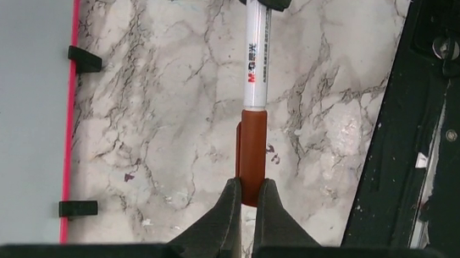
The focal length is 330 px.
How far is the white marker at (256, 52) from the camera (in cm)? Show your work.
Physical size ≈ 4.2 cm
Edge pixels: (255, 110), (258, 2)
Size in the image = √((258 − 255)² + (110 − 2)²) = 108 px
Distance from the camera = focal length × physical size / size in the image = 330 × 4.2 / 108 = 12.8 cm
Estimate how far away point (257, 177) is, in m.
0.142
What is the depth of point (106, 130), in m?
0.319
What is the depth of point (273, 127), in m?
0.333
